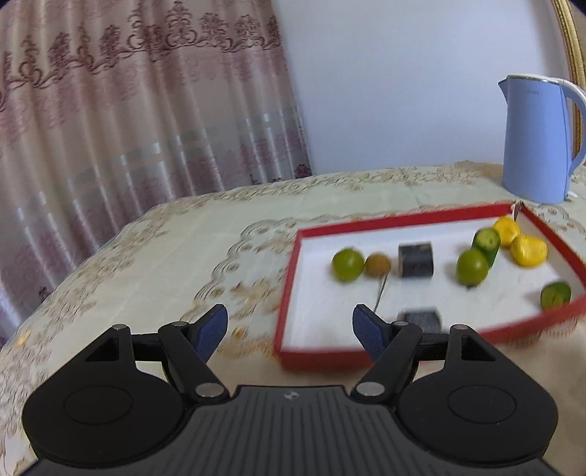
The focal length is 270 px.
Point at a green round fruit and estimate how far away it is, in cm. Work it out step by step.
Pixel: (347, 261)
Edge pixels: (343, 249), (353, 280)
Span in the image = sqrt((353 - 343)^2 + (280 - 249)^2) = 33 px
Real span: about 3.3 cm
Depth = focal length * real span / span in the image = 270 * 3.3 / 33 = 27.0 cm
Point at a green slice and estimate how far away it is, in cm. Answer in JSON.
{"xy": [487, 238], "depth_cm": 23.7}
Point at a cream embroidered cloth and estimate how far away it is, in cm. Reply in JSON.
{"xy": [194, 253], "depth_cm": 42.2}
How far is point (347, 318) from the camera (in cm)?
23.9
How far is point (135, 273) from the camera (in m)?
0.403
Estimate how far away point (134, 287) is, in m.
0.361
